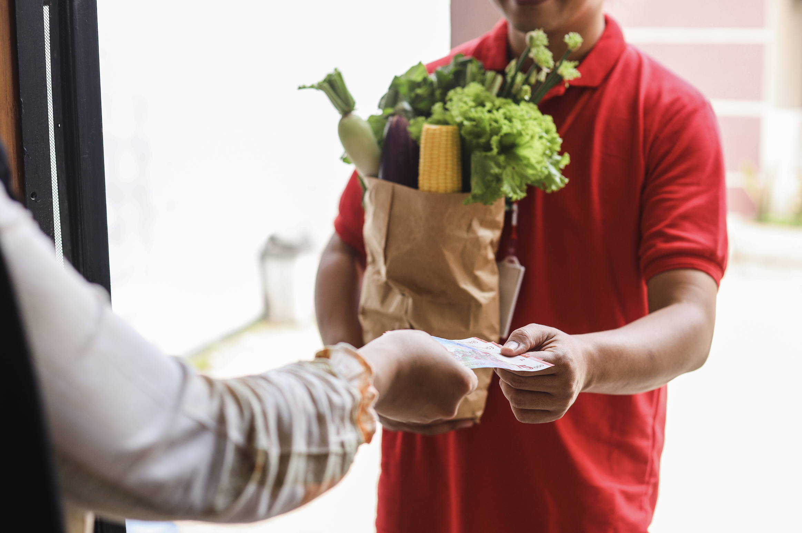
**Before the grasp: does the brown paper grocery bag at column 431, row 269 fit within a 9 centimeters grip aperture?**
no

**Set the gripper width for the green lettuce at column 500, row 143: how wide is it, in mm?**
189 millimeters

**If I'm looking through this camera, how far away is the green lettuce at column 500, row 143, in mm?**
1177 millimeters

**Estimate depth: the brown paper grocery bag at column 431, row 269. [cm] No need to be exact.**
120 centimeters

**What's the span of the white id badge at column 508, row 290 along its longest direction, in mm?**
108 millimeters

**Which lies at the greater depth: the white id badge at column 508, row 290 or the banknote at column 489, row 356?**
the white id badge

